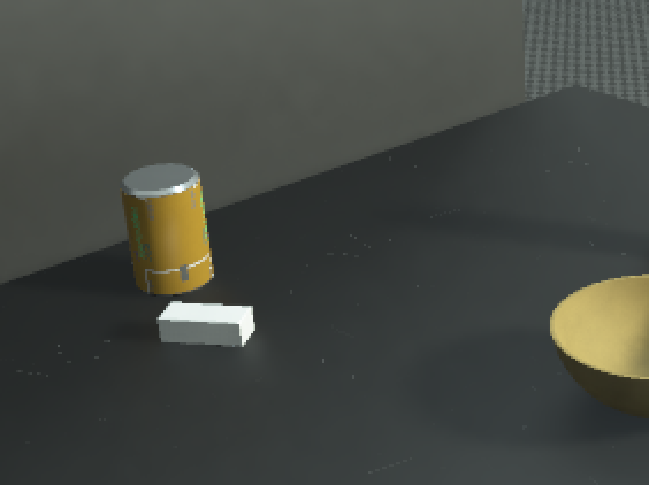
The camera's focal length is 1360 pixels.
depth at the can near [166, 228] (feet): 4
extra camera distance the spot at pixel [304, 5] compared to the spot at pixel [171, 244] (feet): 1
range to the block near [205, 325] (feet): 4
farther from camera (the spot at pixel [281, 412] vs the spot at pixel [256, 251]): spot at pixel [256, 251]
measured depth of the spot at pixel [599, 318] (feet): 4
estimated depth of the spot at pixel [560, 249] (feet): 4
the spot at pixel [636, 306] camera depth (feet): 4
